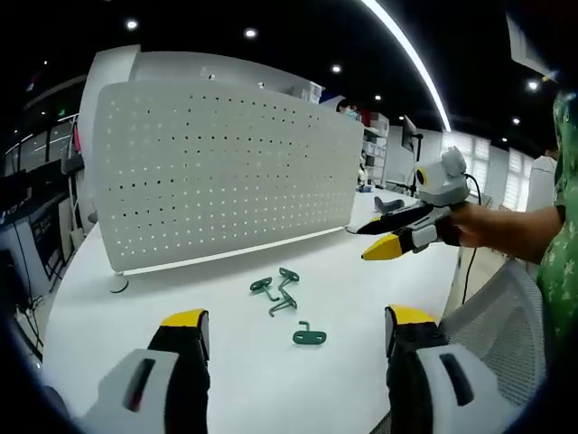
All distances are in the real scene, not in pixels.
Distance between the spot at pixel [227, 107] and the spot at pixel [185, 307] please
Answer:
Approximately 36.1 centimeters.
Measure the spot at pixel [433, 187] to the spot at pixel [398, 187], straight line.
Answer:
I'd say 230.8 centimeters.
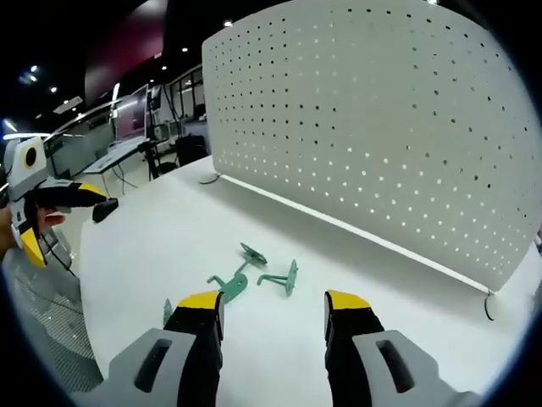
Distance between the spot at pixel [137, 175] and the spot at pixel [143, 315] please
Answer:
Approximately 381.0 centimeters.
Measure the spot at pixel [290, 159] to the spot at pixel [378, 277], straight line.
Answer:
I'd say 22.2 centimeters.
